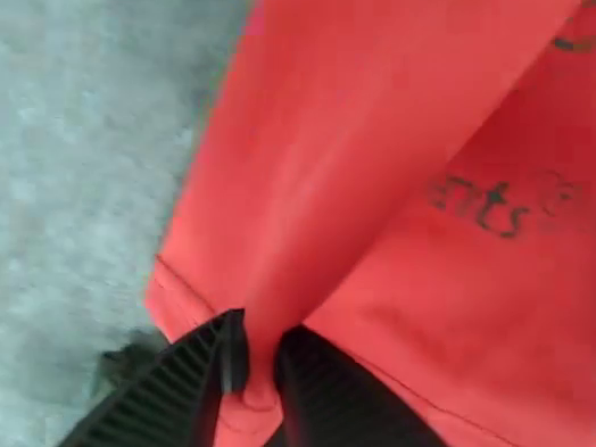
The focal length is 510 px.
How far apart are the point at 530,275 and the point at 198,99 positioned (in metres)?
0.127

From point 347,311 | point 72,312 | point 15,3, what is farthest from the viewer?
point 72,312

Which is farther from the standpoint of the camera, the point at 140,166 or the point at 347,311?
the point at 140,166

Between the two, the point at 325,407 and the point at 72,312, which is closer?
the point at 325,407

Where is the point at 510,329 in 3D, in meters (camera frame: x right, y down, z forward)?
(0.065, 0.033, 0.161)

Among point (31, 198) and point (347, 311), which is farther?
point (31, 198)

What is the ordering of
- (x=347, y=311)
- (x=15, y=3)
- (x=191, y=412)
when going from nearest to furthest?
(x=191, y=412)
(x=347, y=311)
(x=15, y=3)

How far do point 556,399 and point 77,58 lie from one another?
0.667ft

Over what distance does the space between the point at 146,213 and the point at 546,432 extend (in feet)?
0.525

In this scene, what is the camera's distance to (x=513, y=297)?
0.159 m

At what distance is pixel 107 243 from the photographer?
0.210m

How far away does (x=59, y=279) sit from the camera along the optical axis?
21.8 centimetres

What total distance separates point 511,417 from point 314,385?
0.307 feet

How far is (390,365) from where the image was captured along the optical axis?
171mm

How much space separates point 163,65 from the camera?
0.189 metres

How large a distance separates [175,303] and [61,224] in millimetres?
63

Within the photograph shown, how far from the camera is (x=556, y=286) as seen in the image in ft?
0.512

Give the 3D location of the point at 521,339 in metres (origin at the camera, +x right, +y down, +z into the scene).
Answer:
(0.069, 0.036, 0.160)

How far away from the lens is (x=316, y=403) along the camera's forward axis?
96 mm

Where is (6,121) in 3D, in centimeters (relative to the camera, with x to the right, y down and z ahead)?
(-11.8, -4.1, 20.6)

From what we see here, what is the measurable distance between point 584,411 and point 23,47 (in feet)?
0.766

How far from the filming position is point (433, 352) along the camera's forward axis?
0.547 ft

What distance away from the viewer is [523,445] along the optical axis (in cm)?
16.4
